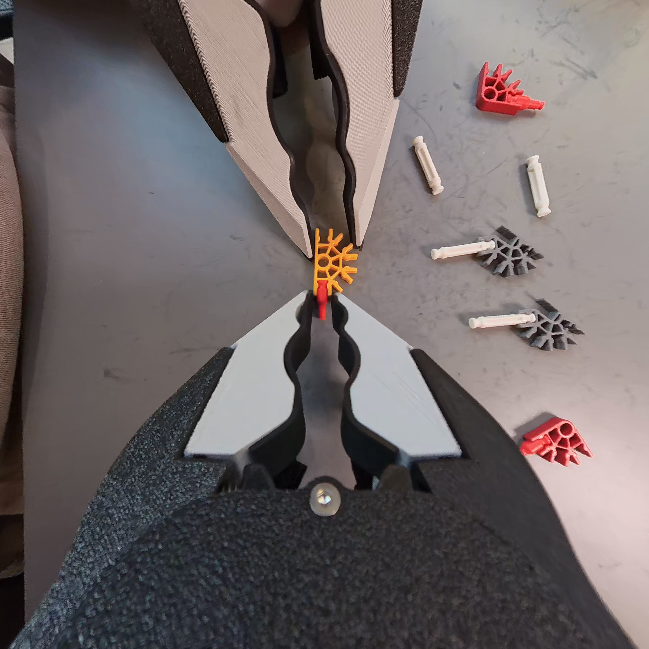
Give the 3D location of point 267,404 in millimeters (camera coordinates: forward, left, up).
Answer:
(76, 16, -22)

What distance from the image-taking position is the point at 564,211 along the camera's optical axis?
6.12 inches

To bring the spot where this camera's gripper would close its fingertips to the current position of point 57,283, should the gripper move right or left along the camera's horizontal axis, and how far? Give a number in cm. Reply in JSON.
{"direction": "left", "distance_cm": 15.4}

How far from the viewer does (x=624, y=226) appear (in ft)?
0.507

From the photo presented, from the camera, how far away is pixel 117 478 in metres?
0.058

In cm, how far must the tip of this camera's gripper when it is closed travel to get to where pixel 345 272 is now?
1.8

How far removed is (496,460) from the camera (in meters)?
0.062

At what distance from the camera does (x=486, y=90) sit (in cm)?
15.5

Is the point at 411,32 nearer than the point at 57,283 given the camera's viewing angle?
Yes

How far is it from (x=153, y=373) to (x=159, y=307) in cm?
3.7

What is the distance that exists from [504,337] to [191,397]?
0.158 m

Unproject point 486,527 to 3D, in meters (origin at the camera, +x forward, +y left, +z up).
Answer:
(0.048, -0.029, -0.036)

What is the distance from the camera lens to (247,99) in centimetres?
10.1

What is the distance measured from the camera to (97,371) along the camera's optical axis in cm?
15.4

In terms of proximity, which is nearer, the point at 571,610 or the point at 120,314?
the point at 571,610

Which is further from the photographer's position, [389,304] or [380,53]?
[389,304]

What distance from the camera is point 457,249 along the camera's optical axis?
0.150 metres

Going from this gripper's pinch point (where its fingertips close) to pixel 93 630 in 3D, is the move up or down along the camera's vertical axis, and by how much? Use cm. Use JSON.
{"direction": "down", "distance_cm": 5.7}

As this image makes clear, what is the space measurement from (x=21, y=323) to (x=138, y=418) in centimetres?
8.7

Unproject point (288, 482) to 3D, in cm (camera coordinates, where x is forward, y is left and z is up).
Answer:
(14.9, 2.0, -8.7)

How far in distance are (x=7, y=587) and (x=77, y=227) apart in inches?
8.20

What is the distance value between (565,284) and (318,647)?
191 millimetres

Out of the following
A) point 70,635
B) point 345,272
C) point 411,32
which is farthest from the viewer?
point 345,272

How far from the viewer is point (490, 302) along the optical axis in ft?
0.504

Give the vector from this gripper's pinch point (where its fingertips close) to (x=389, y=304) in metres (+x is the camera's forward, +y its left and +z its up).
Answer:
(0.002, -0.037, -0.003)

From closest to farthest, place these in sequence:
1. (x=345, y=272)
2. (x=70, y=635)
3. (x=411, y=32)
(x=70, y=635), (x=411, y=32), (x=345, y=272)

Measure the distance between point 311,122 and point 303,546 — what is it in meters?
0.194
